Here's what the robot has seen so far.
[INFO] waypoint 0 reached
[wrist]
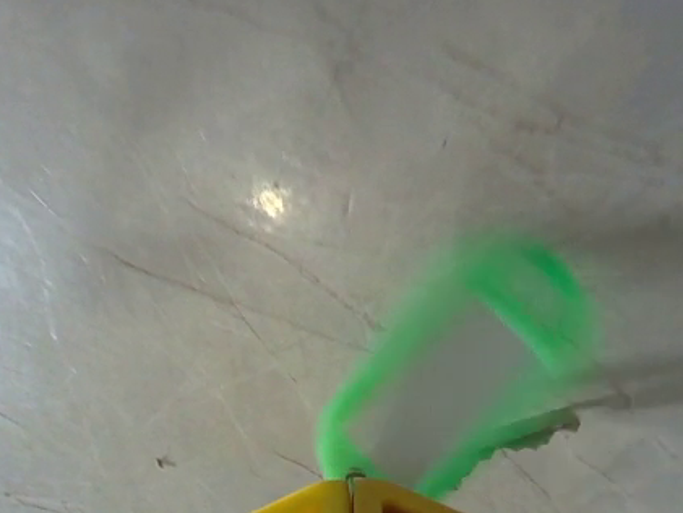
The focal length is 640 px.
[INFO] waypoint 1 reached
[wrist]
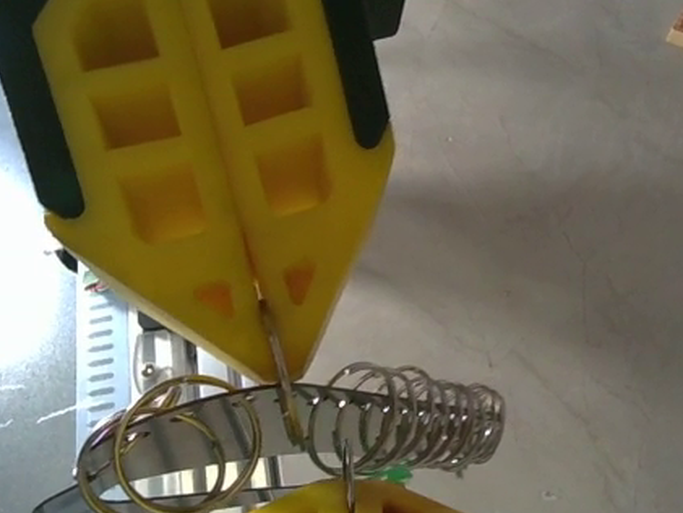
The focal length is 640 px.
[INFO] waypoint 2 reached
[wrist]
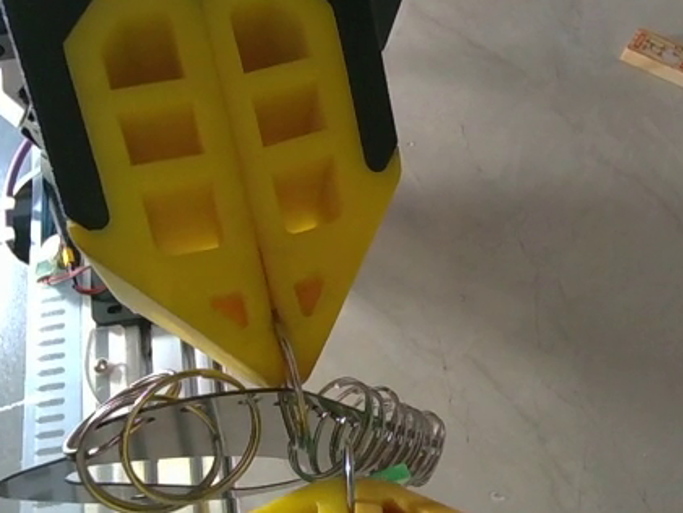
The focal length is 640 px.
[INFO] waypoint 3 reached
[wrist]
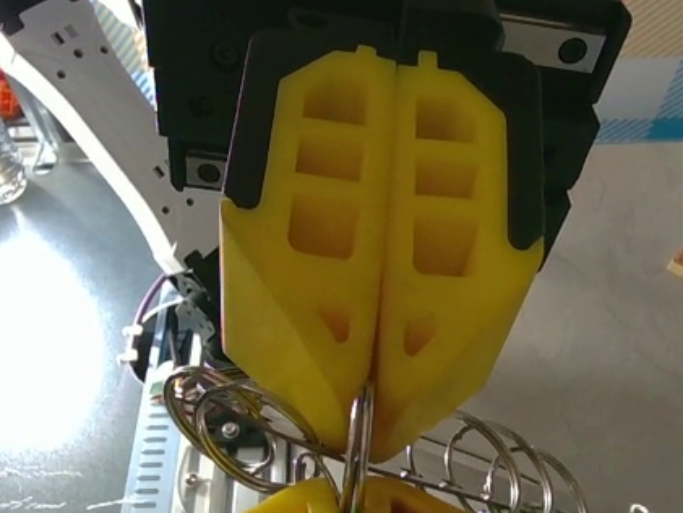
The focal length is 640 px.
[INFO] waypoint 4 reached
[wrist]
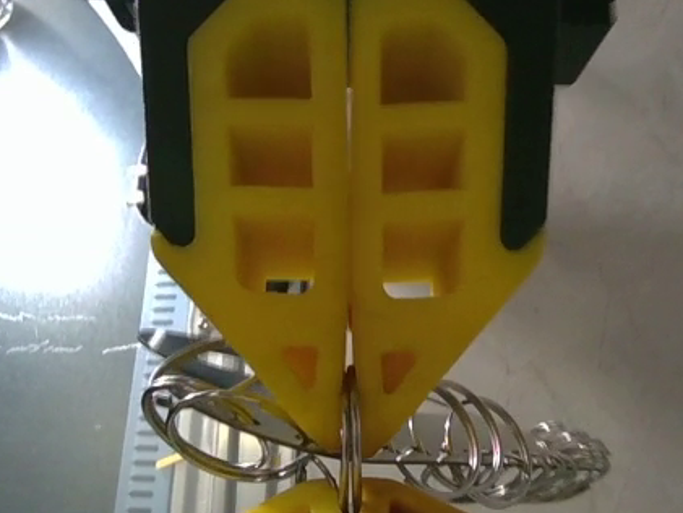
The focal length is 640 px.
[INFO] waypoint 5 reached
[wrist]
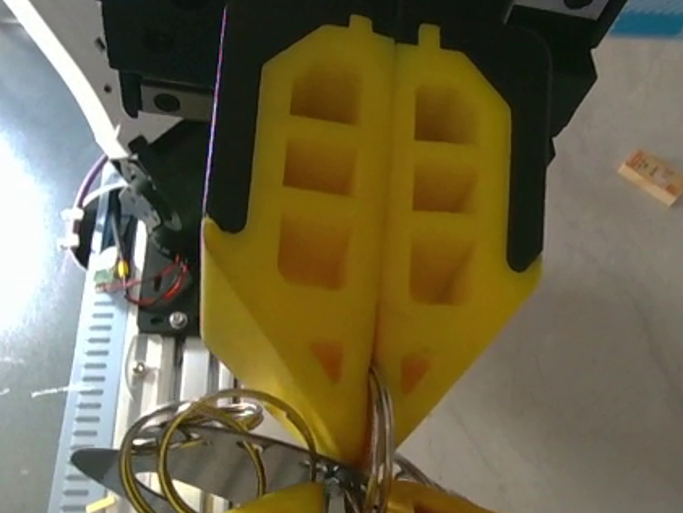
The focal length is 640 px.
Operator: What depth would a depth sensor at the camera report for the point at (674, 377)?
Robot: 538 millimetres
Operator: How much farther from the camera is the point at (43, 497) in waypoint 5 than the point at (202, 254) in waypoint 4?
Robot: 381 millimetres
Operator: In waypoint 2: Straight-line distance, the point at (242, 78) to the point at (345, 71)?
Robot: 16 millimetres
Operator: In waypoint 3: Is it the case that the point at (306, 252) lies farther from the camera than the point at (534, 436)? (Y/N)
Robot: N
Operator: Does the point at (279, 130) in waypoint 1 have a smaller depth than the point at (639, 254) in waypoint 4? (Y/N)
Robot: Y
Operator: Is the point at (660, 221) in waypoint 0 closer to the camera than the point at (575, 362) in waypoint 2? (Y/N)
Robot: Y
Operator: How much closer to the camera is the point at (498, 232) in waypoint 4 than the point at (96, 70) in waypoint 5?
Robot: 325 millimetres
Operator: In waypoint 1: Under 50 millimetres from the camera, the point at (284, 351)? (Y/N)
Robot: N
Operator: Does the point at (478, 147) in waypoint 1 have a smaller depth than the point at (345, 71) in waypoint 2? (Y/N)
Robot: N
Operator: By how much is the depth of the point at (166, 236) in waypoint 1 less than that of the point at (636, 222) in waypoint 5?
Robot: 517 millimetres
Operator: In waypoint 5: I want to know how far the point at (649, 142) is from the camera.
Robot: 659 millimetres
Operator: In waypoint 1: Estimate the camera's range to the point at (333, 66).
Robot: 91 millimetres
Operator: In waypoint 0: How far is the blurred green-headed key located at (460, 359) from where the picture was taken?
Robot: 105 millimetres
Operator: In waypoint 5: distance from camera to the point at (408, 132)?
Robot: 95 millimetres
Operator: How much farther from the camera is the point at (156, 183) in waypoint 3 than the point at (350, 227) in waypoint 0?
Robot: 343 millimetres
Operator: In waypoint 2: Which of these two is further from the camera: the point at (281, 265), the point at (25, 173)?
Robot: The point at (25, 173)
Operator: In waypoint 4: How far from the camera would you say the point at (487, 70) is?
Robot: 79 millimetres
